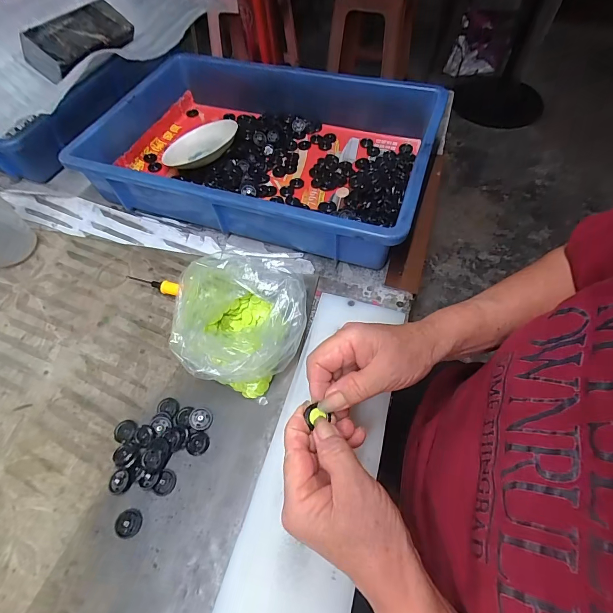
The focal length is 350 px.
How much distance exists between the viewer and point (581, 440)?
17.6 cm

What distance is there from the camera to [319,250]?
41.8 centimetres

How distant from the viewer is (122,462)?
30.0 cm

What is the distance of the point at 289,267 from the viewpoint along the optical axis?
1.191 feet

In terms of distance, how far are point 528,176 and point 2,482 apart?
64.20 inches

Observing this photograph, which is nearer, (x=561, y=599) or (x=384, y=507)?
(x=561, y=599)

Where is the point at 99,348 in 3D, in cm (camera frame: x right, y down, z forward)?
(-21.9, 4.4, 36.7)

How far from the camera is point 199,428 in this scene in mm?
316

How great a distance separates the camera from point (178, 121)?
569mm

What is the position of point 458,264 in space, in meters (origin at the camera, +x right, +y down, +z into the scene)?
(0.507, -0.140, 1.155)

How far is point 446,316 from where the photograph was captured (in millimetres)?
282

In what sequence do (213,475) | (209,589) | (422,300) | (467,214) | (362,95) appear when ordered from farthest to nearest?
(467,214)
(422,300)
(362,95)
(213,475)
(209,589)

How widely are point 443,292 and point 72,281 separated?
3.270 ft

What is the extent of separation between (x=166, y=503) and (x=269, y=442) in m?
0.097

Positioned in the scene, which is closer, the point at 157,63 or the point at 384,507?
the point at 384,507

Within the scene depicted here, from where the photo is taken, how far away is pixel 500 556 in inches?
7.33

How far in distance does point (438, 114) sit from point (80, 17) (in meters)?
0.514

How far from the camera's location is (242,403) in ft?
1.089

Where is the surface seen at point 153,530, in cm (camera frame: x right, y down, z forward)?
(-12.3, 18.1, 28.0)

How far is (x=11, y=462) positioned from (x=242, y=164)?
41.9 centimetres

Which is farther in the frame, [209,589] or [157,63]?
[157,63]

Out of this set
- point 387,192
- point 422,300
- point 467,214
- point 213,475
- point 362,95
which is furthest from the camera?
point 467,214

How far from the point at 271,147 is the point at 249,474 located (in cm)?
43.4
